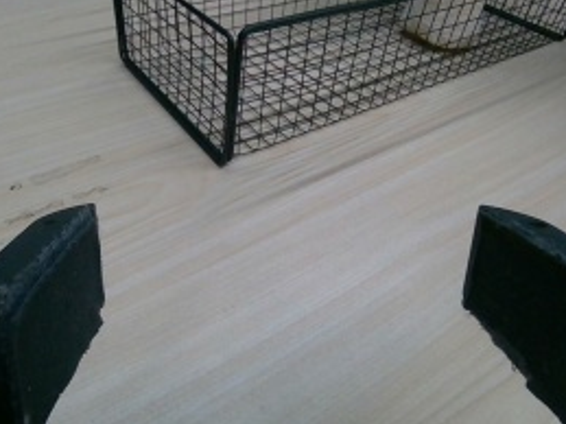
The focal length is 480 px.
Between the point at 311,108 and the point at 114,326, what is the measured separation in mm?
200

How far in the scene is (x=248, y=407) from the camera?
0.585 feet

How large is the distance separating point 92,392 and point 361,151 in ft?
0.661

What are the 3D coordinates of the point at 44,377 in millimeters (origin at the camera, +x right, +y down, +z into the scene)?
(-37, 26, 71)

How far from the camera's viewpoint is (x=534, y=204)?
279mm

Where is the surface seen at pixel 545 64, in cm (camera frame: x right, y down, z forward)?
(21.7, -12.3, 41.0)

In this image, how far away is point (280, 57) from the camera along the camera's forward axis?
0.363 meters

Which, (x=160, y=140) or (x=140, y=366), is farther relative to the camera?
(x=160, y=140)

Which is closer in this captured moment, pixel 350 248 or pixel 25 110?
pixel 350 248

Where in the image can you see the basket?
(346, 38)

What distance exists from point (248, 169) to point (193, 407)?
140 millimetres

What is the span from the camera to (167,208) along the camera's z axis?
246 millimetres

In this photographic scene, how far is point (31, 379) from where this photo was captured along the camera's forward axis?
0.220 ft

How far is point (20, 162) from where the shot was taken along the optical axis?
26.0cm

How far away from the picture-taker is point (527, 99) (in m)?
0.363

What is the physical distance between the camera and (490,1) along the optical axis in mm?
500

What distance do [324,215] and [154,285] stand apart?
0.096 metres

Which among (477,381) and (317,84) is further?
(317,84)
